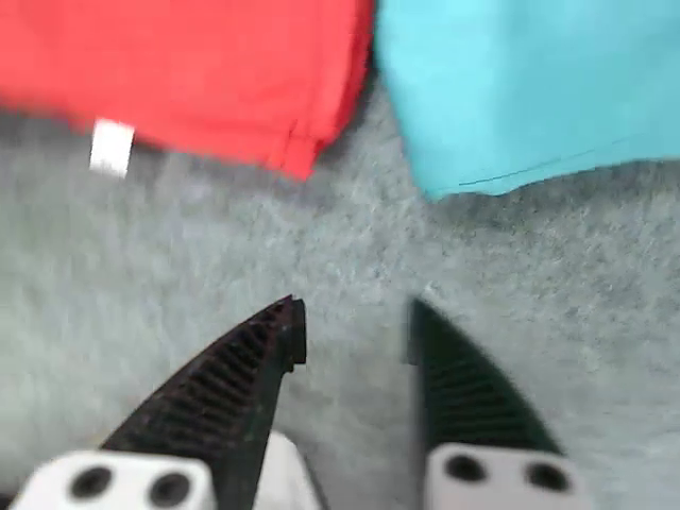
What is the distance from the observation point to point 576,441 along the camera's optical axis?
243 millimetres

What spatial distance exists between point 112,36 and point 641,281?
24.8cm

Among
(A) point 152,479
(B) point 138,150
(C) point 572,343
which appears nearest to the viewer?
(A) point 152,479

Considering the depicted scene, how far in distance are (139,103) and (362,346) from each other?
138mm

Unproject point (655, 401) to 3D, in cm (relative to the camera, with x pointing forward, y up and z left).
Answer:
(24.1, -7.6, -16.0)

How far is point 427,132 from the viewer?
0.175 m

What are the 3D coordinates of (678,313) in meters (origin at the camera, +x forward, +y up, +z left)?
(0.232, -0.031, -0.165)

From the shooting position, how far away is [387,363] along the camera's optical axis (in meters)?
0.226

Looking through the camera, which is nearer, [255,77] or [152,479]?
[152,479]

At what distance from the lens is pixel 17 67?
0.173 m

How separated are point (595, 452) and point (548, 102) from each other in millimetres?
183

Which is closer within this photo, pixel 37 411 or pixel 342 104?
pixel 342 104

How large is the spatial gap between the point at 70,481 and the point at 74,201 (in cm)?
15.7

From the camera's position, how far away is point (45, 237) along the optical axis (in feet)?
0.671

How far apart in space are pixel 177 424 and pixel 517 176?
139 millimetres

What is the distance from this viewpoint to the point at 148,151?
0.199m

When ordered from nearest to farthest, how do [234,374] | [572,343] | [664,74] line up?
[234,374]
[664,74]
[572,343]

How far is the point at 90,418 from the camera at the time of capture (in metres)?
0.222

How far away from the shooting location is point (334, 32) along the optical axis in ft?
0.547

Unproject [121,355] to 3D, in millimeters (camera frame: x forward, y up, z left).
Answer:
(218, -48, 96)

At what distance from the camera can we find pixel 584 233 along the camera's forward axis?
21.8 centimetres

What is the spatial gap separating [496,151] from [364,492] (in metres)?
0.175

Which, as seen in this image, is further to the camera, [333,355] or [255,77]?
[333,355]
